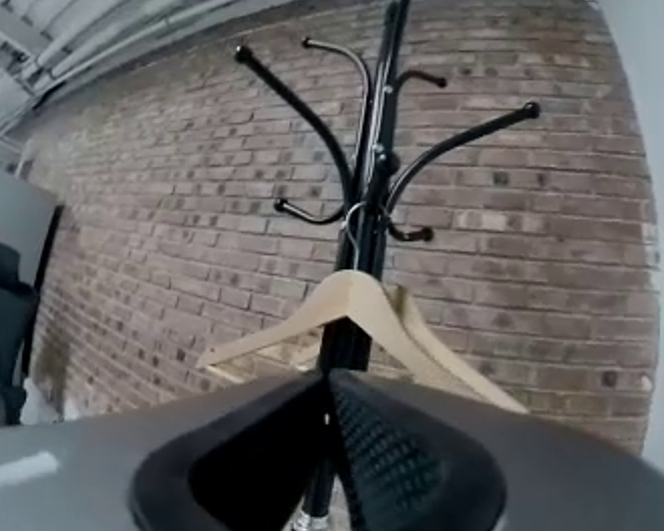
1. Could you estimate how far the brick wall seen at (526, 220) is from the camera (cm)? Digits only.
64.5
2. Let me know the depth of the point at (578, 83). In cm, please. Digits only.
62.3
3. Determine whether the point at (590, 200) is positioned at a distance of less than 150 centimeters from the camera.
yes
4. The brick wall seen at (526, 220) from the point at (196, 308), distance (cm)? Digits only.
97.2
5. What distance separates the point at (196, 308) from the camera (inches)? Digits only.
36.7
